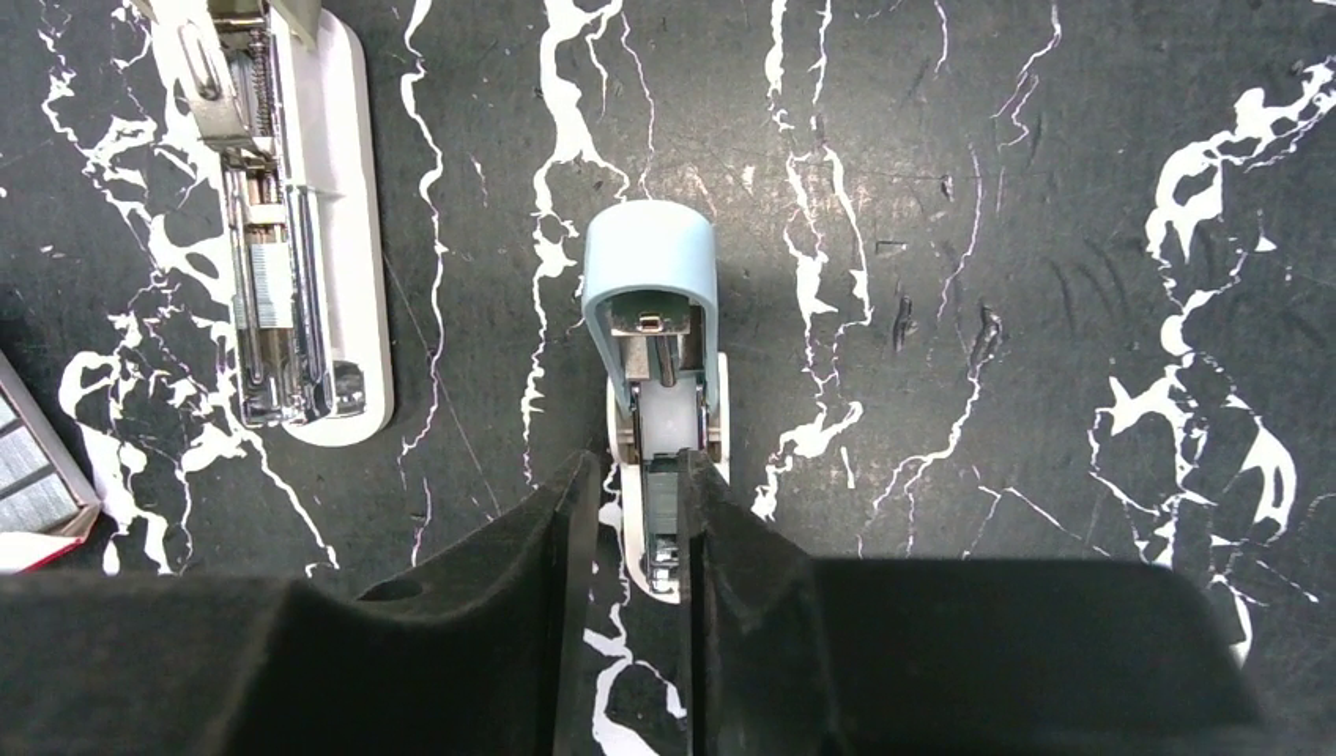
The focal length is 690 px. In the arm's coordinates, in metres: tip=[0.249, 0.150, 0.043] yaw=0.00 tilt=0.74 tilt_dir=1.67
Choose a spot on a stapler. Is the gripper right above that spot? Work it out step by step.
Stapler: at (271, 62)
Where the gripper would land: (643, 445)
Error right in the image ≈ -0.074 m
Error up in the image ≈ 0.086 m
Image right, in the arm's axes = (cos(yaw), sin(yaw)) = (cos(0.00), sin(0.00)) = (1.000, 0.000)
Image up, in the arm's axes = (-sin(yaw), cos(yaw)) = (0.000, 1.000)
Move = error right × image right + error up × image up = -0.074 × (1.000, 0.000) + 0.086 × (0.000, 1.000) = (-0.074, 0.086) m
New position = tip + move = (0.249, 0.150) + (-0.074, 0.086) = (0.175, 0.236) m
Distance to move = √((-0.074)² + 0.086²) = 0.113 m
Lined up (within 0.02 m)? 0.113 ≥ 0.02, so no
